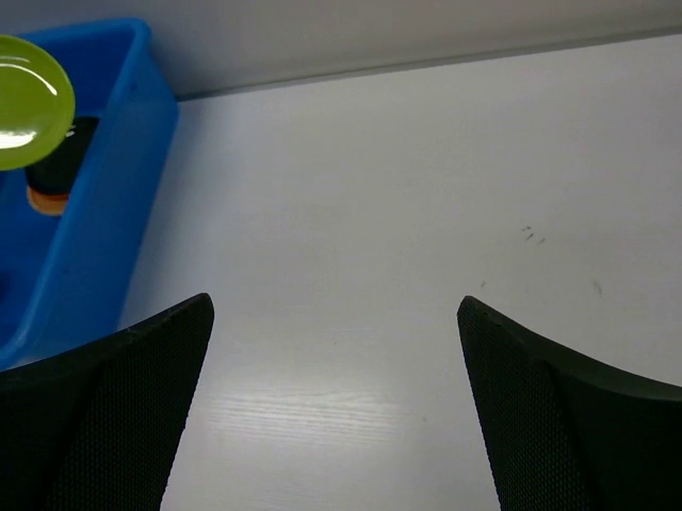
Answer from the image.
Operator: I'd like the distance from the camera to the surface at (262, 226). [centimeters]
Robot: 57.5 centimeters
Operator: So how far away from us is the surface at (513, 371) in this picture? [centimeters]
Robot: 9.9 centimeters
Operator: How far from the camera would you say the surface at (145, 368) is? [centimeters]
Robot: 10.1 centimeters
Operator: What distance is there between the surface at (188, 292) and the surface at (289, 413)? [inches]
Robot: 8.5 inches
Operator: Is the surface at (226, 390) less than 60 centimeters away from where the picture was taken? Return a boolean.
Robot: True
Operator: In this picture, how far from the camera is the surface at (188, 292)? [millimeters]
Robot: 555 millimeters
